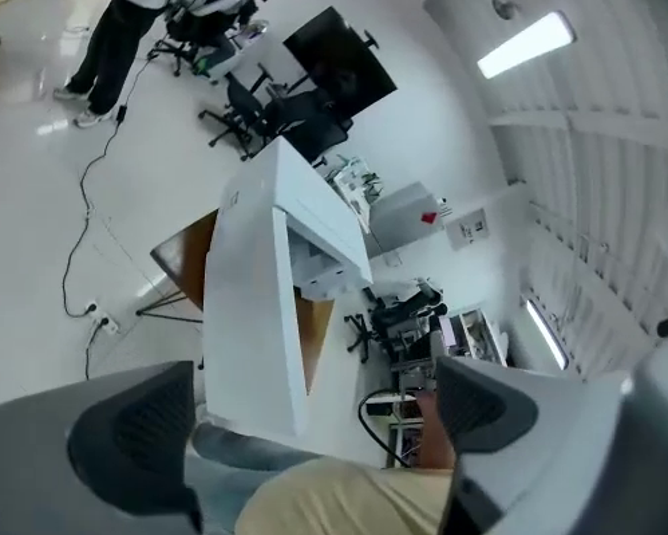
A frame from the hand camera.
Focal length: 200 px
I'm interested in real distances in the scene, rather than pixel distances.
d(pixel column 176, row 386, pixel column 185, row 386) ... 7 millimetres
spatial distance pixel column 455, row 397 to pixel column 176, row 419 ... 135 millimetres
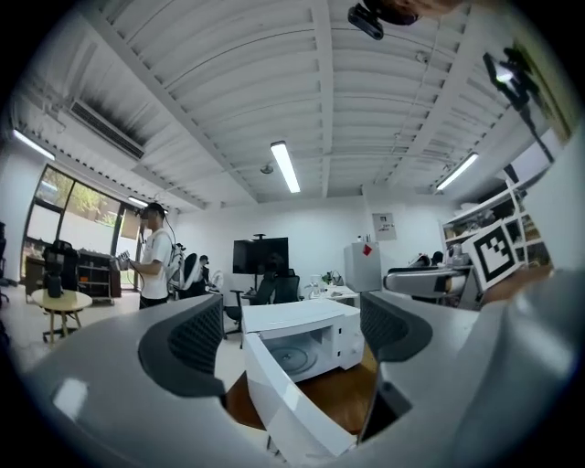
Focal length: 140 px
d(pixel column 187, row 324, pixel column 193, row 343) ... 13 millimetres
